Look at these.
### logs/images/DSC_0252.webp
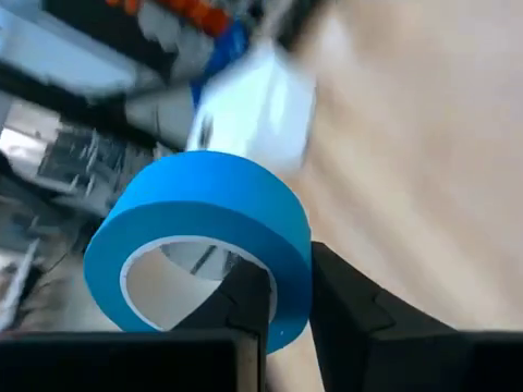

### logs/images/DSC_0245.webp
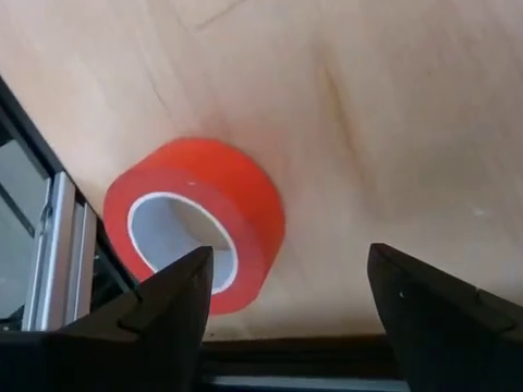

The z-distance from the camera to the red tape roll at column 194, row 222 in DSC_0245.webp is fourteen centimetres.
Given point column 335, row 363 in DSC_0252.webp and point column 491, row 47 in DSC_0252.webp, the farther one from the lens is point column 491, row 47 in DSC_0252.webp.
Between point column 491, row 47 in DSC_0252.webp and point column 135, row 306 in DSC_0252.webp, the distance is thirty-three centimetres.
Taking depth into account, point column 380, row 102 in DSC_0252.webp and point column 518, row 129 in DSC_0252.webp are fourteen centimetres apart.
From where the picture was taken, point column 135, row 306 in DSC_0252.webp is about ten centimetres away.
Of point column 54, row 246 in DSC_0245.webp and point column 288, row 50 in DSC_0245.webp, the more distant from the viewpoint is point column 54, row 246 in DSC_0245.webp.
